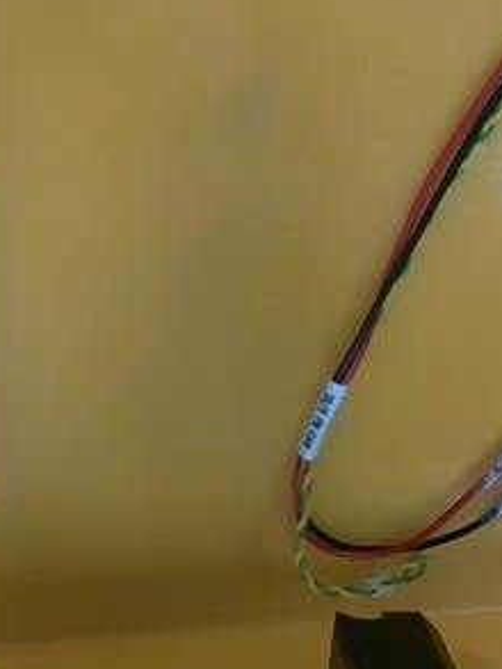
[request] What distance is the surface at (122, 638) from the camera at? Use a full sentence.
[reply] The range from the camera to the surface at (122, 638) is 25.8 centimeters.
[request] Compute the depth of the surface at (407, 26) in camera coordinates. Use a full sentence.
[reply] The surface at (407, 26) is at a depth of 16.6 centimeters.
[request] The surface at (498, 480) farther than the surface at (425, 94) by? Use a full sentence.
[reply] Subtracting the depth of the surface at (425, 94) from that of the surface at (498, 480) gives 7.4 centimeters.
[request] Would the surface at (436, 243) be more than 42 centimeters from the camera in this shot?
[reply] no
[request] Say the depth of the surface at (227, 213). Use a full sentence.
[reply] From where the picture was taken, the surface at (227, 213) is about 18.2 centimeters away.
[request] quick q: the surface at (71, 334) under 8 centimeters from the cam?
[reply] no
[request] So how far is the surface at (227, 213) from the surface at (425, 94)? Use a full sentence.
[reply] The real-world distance between the surface at (227, 213) and the surface at (425, 94) is approximately 4.5 centimeters.
